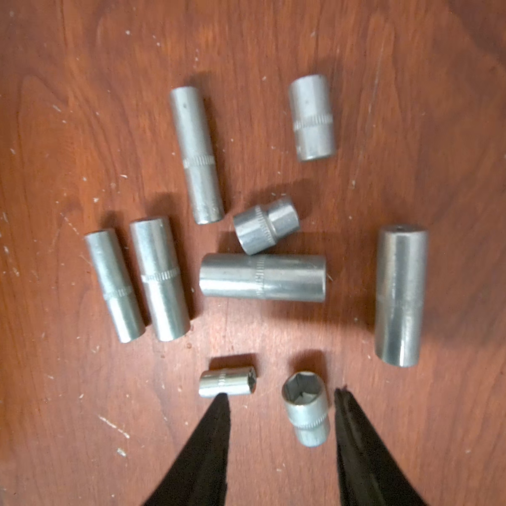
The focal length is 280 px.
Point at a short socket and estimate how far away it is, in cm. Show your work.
Position in the image: (307, 414)
Opposite edges: (288, 415), (328, 402)
Span in the image = √((328 − 288)² + (415 − 402)²) = 42 px
Actual span ≈ 1.7 cm
Distance from the camera = focal length × actual span / span in the image = 280 × 1.7 / 42 = 11.3 cm
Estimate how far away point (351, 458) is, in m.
0.08
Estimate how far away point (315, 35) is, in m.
0.10
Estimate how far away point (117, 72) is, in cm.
10.9
